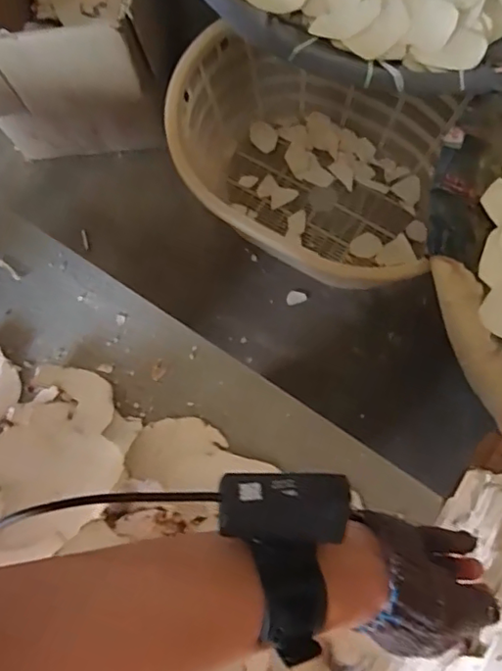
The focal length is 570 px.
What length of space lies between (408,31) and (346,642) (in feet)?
2.929

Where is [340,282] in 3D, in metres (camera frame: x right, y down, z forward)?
(0.184, -0.109, 1.159)

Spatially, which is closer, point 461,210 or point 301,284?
point 461,210

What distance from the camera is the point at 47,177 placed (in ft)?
4.262

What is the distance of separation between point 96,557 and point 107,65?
875 mm

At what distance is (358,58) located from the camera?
3.049ft

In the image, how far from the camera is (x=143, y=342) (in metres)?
0.612

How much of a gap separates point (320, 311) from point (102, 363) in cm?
64.2

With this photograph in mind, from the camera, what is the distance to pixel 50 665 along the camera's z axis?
0.810 feet

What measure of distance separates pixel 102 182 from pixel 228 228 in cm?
31.8

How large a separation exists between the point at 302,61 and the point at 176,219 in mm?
439

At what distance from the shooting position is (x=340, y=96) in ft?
3.869

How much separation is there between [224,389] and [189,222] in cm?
71.2

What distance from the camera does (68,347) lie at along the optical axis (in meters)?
0.614

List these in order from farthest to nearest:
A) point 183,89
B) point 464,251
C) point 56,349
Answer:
point 183,89 > point 464,251 > point 56,349

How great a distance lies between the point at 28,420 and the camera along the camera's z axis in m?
0.565

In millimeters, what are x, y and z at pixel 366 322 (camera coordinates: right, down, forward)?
(236, -27, 1151)

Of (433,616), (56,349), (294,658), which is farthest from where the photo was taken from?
(56,349)

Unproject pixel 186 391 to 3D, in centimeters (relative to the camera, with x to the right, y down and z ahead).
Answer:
(-6.7, 5.8, 59.6)

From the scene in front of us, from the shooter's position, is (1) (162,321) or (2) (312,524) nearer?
(2) (312,524)

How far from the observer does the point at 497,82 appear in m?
0.893

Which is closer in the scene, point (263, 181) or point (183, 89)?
point (183, 89)

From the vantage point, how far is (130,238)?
1.258 meters
